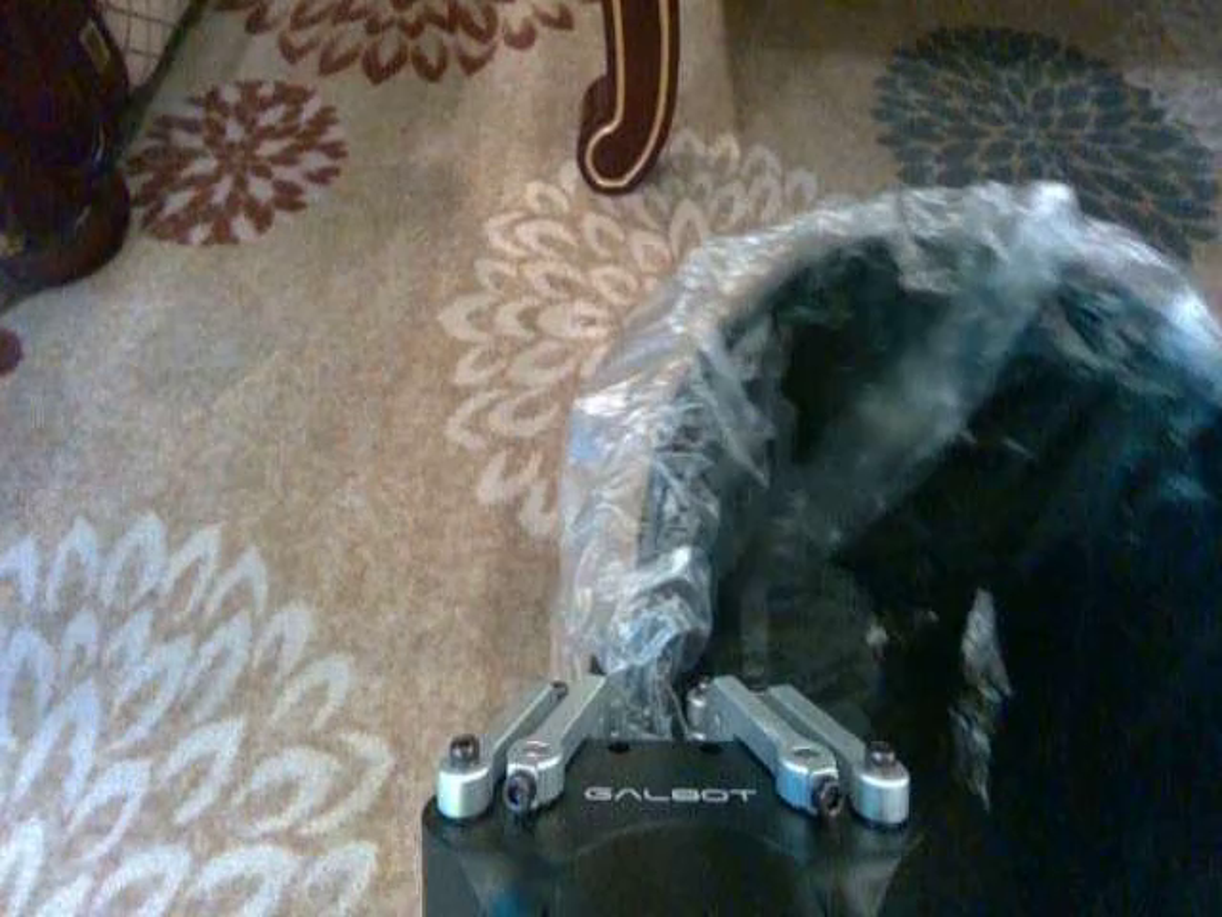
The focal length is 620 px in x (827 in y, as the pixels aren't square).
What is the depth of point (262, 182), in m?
0.646
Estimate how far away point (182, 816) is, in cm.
38.3
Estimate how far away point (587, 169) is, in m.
0.628
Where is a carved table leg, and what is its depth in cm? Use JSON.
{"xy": [631, 94], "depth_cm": 57.6}
